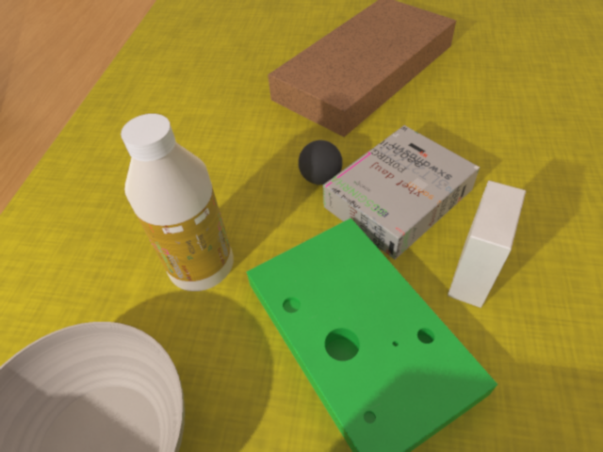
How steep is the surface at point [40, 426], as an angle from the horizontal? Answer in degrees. 44
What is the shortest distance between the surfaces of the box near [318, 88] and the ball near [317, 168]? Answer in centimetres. 4
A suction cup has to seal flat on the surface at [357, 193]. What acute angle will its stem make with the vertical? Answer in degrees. 0
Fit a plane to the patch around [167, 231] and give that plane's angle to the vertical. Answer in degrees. 0
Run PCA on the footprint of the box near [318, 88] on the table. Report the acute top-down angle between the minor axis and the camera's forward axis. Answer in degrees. 49
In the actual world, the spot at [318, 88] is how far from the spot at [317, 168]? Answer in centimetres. 12
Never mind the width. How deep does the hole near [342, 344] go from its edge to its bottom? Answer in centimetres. 2
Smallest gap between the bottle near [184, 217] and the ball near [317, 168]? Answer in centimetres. 9
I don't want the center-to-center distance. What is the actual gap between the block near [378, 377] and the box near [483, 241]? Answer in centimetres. 3
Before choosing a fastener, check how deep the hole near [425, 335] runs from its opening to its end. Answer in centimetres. 1
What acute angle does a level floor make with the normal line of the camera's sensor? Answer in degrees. 51
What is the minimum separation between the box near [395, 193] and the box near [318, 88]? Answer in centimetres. 5
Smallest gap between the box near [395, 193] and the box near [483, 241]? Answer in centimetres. 3
